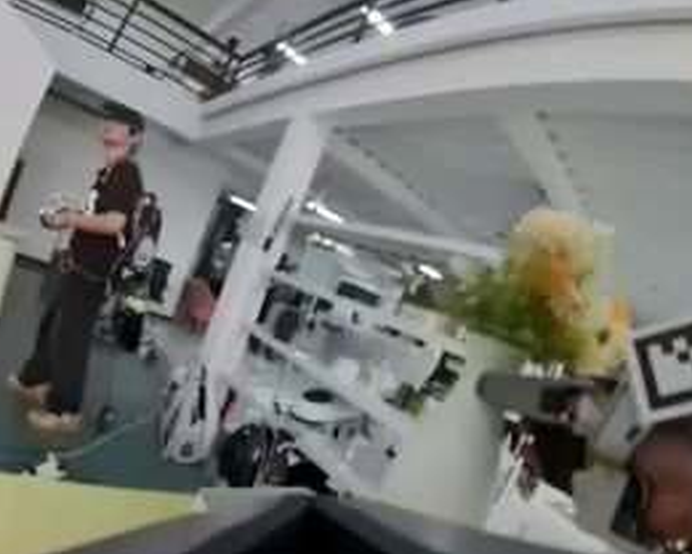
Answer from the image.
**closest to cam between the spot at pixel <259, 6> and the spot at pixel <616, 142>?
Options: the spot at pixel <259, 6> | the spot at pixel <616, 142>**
the spot at pixel <616, 142>

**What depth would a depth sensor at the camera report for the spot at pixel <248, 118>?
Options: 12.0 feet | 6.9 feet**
12.0 feet

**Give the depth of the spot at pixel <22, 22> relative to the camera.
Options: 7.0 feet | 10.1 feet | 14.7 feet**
7.0 feet

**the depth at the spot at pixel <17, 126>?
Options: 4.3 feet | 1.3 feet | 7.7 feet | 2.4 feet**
7.7 feet

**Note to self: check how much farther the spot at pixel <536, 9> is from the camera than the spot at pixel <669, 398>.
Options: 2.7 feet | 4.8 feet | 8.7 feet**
4.8 feet

